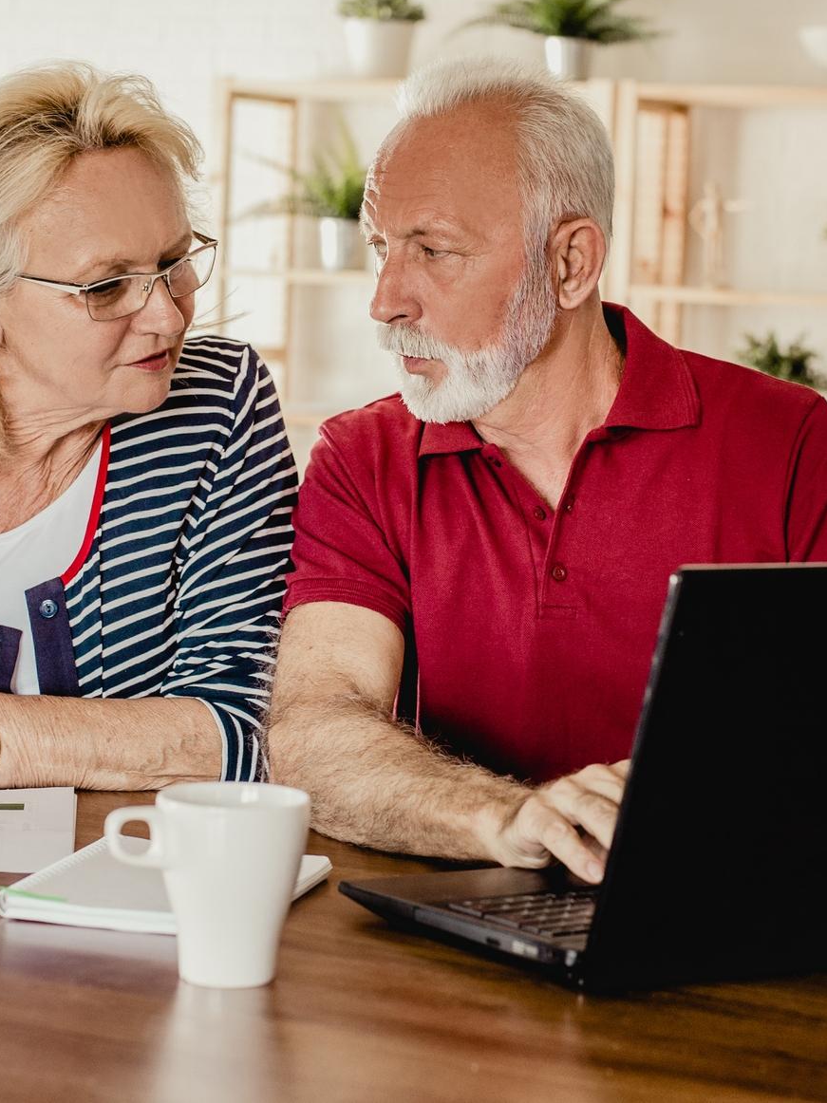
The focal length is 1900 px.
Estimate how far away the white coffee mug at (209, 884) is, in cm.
116.4
